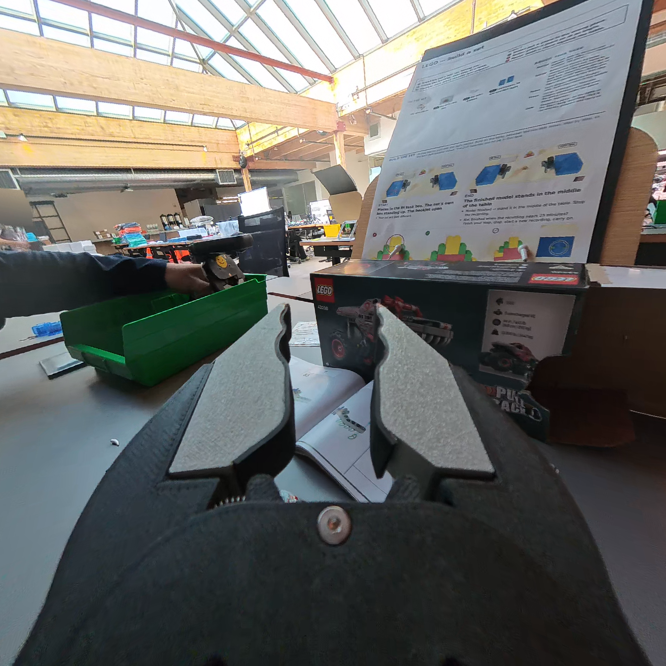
Give me the range from the camera to the instruction board at (504, 144). Answer: 361 mm
please estimate depth for the spot at (78, 80) Answer: 3816 mm
What's the length of the vector from the instruction board at (504, 144) to the spot at (346, 225)? Answer: 2061 mm
I'd like to know the distance between the bin at (162, 338) and the open booklet at (335, 414). Answer: 294 mm
The bin at (162, 338) closer than the open booklet at (335, 414)? (yes/no) Answer: No
Could you estimate how far the spot at (9, 426) is from the camera? Answer: 362 mm
At what distance from the camera does the spot at (346, 225) appear? Answer: 2314 mm
Now find how far the spot at (193, 462) is from the spot at (372, 429). Answer: 46 mm
